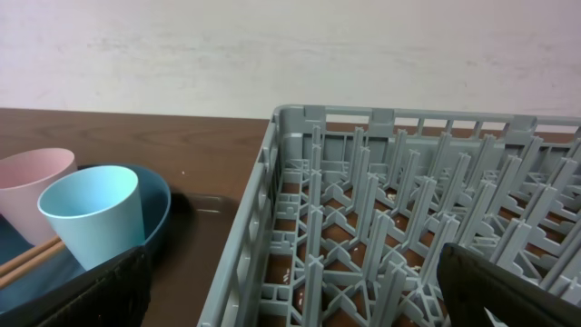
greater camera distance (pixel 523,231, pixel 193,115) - Pixel 193,115
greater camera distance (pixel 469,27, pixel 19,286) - Pixel 469,27
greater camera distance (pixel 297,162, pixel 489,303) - Pixel 297,162
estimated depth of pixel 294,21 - 51.7 centimetres
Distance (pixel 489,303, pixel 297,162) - 36.7 centimetres
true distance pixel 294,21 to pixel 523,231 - 45.3 centimetres
